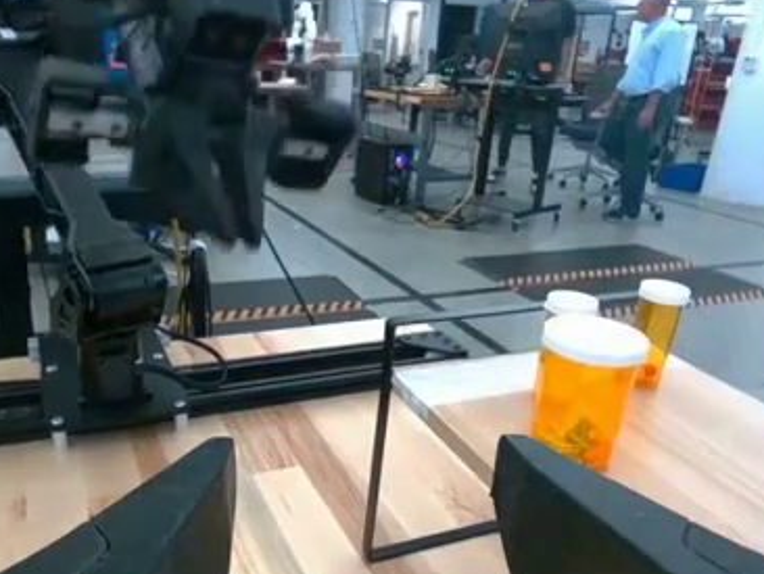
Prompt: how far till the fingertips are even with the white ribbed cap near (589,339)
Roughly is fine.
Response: roughly 19 centimetres

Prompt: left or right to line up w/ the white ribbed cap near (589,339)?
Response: right

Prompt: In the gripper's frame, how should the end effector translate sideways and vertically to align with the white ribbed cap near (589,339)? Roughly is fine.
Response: right by 12 centimetres and down by 5 centimetres

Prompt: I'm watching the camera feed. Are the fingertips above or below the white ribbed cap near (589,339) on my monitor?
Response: below

